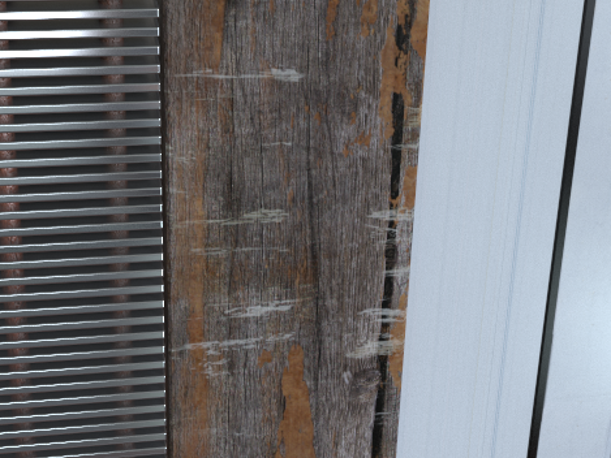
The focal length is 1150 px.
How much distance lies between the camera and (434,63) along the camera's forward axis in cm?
68

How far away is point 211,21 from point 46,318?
204 millimetres

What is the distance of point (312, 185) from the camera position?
0.69 m

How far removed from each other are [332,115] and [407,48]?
0.19ft

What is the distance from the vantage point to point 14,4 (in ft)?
2.00

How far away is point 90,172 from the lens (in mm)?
649

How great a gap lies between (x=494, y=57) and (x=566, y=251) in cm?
15

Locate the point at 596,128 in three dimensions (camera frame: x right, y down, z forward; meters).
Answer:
(0.18, -0.06, 0.71)

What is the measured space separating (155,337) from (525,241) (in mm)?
242

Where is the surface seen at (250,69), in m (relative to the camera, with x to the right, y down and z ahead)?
(-0.03, -0.09, 0.65)

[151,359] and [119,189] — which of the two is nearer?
[119,189]

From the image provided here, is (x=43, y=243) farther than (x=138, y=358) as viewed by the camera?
No

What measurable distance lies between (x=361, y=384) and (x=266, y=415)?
0.21ft

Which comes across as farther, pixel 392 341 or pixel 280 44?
pixel 392 341

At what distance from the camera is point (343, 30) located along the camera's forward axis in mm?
649

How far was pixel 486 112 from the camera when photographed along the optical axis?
70 centimetres

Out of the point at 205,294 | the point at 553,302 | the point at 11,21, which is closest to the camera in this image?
the point at 11,21

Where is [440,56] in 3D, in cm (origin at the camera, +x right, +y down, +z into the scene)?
(8, -10, 68)

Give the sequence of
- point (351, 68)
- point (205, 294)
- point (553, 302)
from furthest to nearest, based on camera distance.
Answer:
point (553, 302)
point (205, 294)
point (351, 68)

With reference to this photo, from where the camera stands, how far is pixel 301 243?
705 mm

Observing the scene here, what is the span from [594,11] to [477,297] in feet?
0.65

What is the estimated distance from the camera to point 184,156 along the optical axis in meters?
0.67

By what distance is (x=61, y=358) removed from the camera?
70cm
